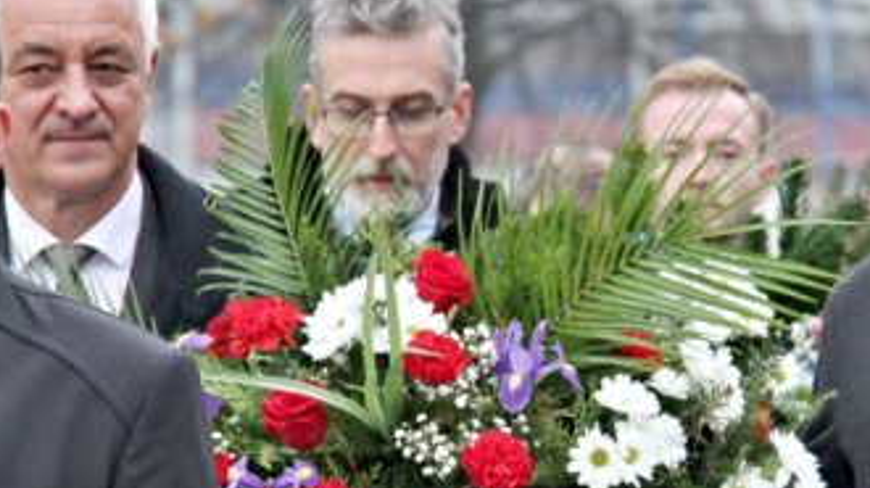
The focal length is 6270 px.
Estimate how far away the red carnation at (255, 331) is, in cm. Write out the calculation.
Endpoints: (206, 333), (304, 320)
Real size ~ 14.5 cm
Size in the image = sqrt((304 - 206)**2 + (333 - 320)**2) = 99 px
Distance = focal length * real size / size in the image = 6270 * 14.5 / 99 = 918.3 cm
